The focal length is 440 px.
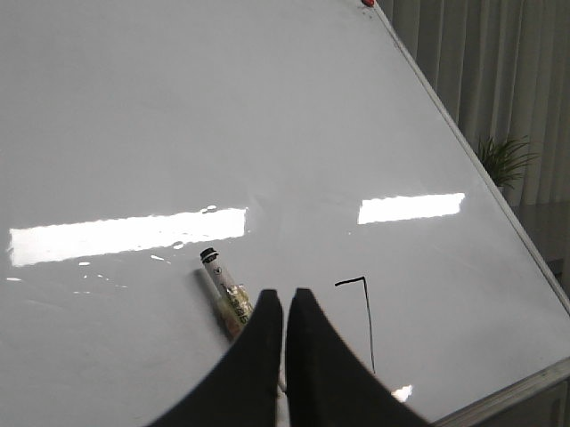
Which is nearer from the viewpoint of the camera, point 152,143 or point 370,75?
point 152,143

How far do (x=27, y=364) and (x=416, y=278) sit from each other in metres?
0.384

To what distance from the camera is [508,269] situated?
22.95 inches

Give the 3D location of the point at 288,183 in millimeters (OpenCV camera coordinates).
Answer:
(3, -14, 495)

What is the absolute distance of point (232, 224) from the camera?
1.428 ft

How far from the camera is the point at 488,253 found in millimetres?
583

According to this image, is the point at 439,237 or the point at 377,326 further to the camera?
the point at 439,237

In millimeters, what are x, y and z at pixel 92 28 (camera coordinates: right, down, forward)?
(-208, -179, 476)

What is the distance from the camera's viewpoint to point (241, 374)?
0.243ft

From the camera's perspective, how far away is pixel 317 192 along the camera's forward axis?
0.508 metres

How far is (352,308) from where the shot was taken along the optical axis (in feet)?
1.462

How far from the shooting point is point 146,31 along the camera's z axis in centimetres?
51.1

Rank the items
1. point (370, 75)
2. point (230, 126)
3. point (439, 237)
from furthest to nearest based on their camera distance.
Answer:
1. point (370, 75)
2. point (439, 237)
3. point (230, 126)

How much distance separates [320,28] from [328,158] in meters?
0.253

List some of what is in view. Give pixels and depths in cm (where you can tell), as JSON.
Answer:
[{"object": "plant", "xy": [503, 160]}, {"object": "marker", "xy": [223, 280], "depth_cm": 37.2}]

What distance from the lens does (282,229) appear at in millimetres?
459

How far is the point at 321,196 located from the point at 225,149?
122 millimetres

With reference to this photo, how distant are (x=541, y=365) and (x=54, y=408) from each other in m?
0.505
